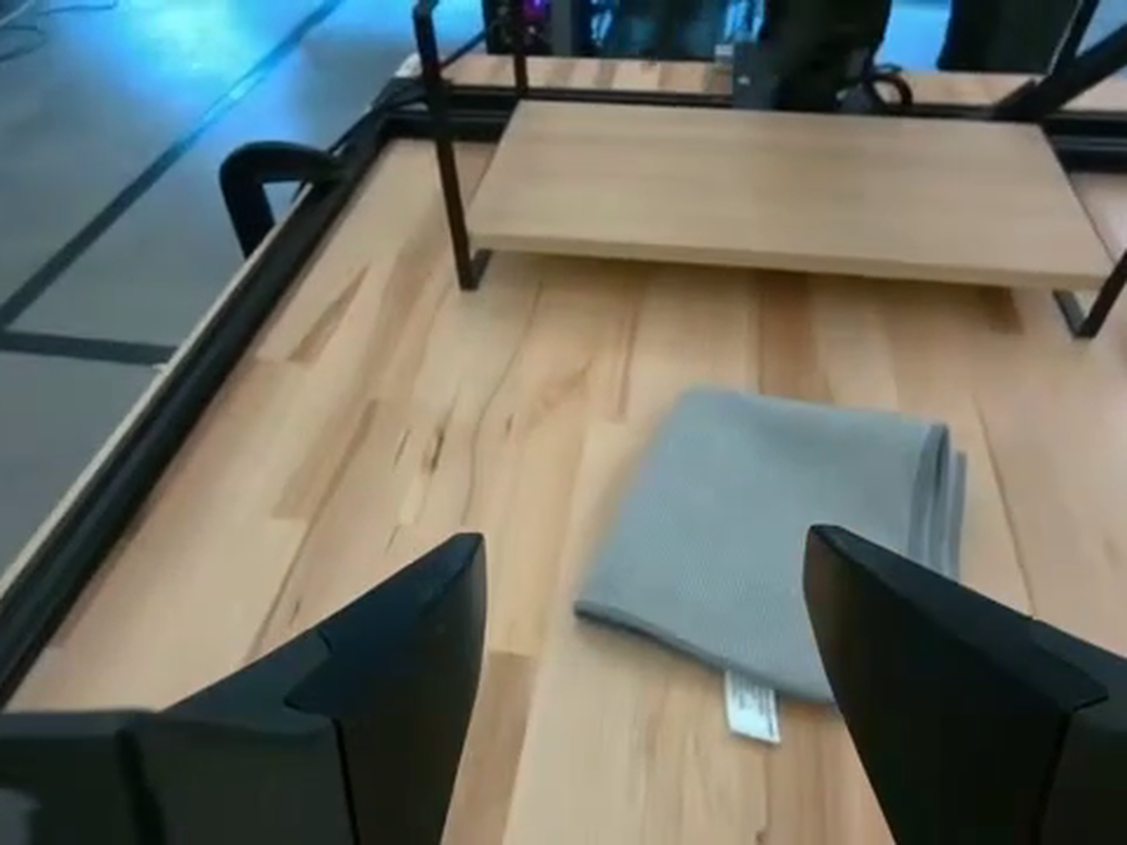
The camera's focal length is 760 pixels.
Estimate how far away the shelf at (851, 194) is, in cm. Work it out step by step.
Physical size ≈ 40.0 cm
Opposite edges: (487, 169), (1082, 210)
Size in the image = sqrt((1082 - 487)^2 + (210 - 169)^2) = 596 px
Distance = focal length * physical size / size in the image = 760 * 40.0 / 596 = 51.0 cm
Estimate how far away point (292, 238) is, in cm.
55.4
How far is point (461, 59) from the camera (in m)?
0.785
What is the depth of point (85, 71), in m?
2.944
